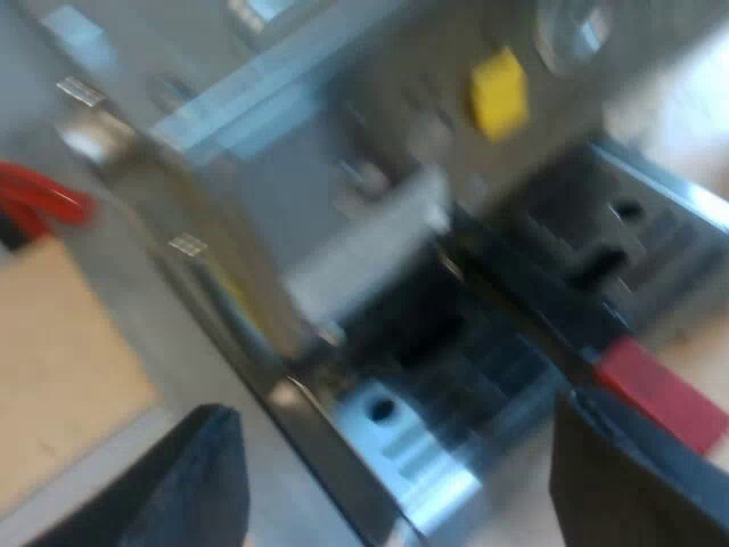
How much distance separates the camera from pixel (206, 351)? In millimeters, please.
481 millimeters

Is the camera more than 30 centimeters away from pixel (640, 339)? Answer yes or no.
yes

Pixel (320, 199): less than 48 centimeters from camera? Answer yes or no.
yes

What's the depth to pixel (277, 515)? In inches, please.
15.8 inches

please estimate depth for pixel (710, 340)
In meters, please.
0.469 meters

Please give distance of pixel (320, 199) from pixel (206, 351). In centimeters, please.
29.4 centimeters

